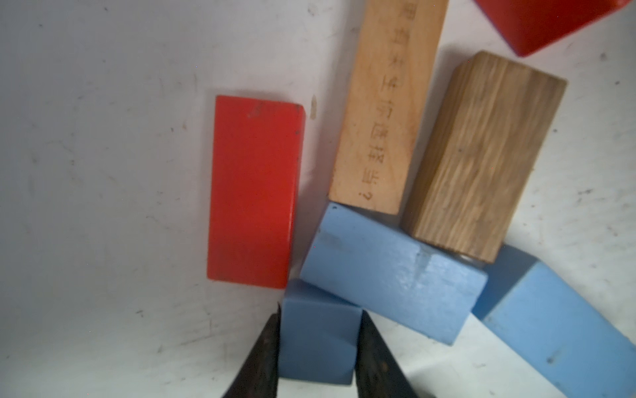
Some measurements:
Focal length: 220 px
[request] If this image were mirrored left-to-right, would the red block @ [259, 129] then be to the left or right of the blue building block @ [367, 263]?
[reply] right
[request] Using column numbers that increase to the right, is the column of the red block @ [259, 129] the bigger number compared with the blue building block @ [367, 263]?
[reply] no
